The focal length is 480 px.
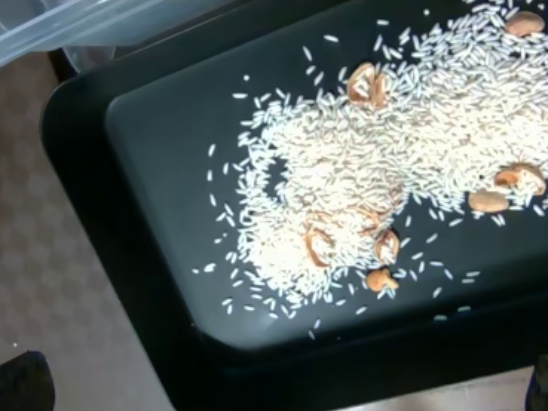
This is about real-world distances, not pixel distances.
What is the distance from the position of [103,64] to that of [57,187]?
8.1cm

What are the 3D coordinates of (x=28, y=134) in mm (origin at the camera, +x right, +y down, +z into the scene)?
(-129, -37, 257)

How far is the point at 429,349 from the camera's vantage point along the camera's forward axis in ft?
0.79

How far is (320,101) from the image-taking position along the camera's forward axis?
22.9 centimetres

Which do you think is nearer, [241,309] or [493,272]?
[493,272]

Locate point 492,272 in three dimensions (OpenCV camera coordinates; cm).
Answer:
(11.1, 3.4, 24.1)

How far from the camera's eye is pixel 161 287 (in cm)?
26.3

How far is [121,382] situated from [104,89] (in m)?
0.17

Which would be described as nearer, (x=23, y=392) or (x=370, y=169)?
(x=23, y=392)

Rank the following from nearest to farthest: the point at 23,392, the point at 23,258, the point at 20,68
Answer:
1. the point at 23,392
2. the point at 20,68
3. the point at 23,258

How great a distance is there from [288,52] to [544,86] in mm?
116

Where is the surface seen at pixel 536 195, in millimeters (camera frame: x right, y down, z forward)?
(125, -5, 227)

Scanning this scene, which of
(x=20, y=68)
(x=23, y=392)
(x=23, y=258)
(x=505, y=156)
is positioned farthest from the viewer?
(x=23, y=258)

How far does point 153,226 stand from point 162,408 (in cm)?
11.8

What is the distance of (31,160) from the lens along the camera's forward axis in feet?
0.85

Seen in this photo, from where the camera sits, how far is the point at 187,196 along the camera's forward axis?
9.99 inches

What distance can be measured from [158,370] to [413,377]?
127 mm

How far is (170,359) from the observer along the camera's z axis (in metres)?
0.25

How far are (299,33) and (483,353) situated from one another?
174 millimetres

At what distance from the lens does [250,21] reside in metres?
0.22

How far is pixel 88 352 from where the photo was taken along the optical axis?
0.29m

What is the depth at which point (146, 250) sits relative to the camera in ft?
0.85

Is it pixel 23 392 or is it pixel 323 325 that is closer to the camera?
pixel 23 392
